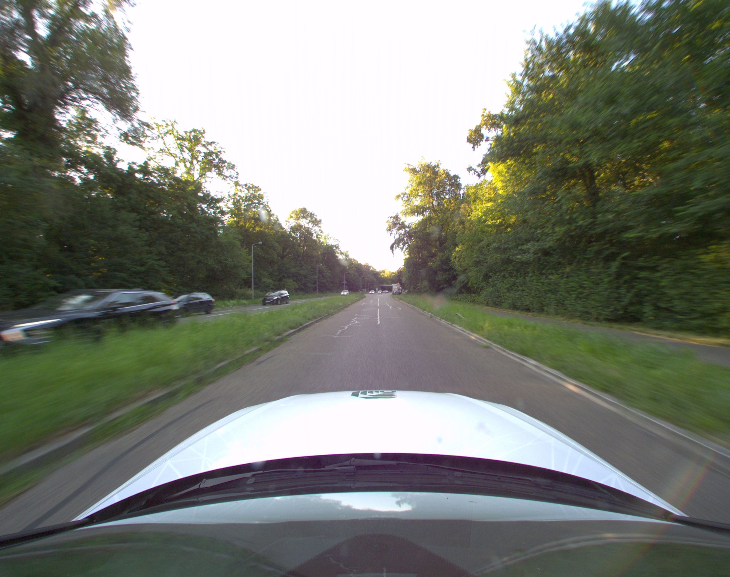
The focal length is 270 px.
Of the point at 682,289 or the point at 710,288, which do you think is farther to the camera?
the point at 682,289

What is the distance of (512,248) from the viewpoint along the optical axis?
15.9 metres

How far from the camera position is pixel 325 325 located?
1167cm

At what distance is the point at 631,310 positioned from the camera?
934cm

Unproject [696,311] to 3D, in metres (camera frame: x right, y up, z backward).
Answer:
(9.09, -0.67, -7.61)

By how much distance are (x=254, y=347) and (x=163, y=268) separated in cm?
2145

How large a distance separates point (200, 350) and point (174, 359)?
0.64 metres

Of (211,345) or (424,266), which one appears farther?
(424,266)

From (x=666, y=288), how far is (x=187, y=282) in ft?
109

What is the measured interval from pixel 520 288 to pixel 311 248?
207 ft

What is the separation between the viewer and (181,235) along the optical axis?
26.0 m

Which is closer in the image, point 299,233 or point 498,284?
point 498,284

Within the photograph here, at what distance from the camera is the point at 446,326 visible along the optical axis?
1134 cm

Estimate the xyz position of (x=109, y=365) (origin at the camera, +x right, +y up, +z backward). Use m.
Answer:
(-3.83, -1.14, -4.02)

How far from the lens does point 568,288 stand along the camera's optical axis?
11.7 metres

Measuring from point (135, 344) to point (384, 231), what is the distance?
39.4 m

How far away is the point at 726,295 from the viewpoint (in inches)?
271

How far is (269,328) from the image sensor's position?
353 inches

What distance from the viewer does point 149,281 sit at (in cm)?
2190

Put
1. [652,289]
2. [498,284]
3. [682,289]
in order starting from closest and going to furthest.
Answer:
[682,289] < [652,289] < [498,284]

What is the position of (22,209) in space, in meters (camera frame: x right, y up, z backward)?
(-16.38, 3.59, -12.87)

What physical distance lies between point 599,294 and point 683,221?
3.87 metres

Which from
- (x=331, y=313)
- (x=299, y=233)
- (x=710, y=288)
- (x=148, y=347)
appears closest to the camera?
(x=148, y=347)
